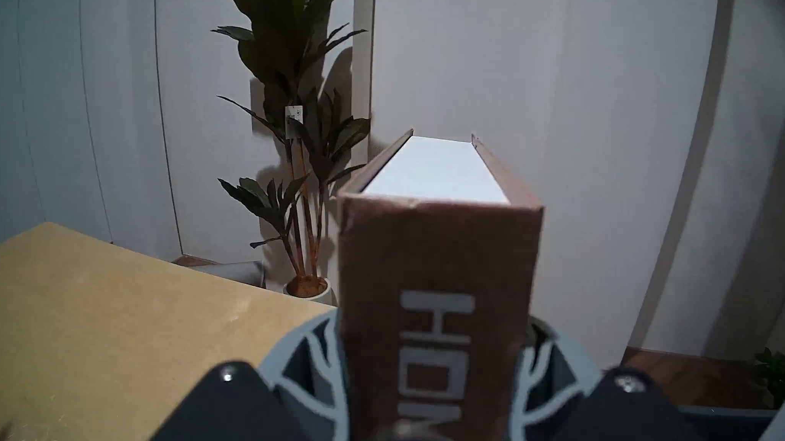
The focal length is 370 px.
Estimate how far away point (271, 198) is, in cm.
154.0
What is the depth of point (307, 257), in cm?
174.6
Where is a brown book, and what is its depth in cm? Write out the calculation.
Position in the image: (439, 225)
Opposite edges: (340, 307), (526, 331)
Size in pixels = √((526 - 340)² + (331 - 307)²) = 188 px
Physical size ≈ 4.3 cm
Depth = focal length · physical size / size in pixels = 370 · 4.3 / 188 = 8.5 cm
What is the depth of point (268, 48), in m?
1.192
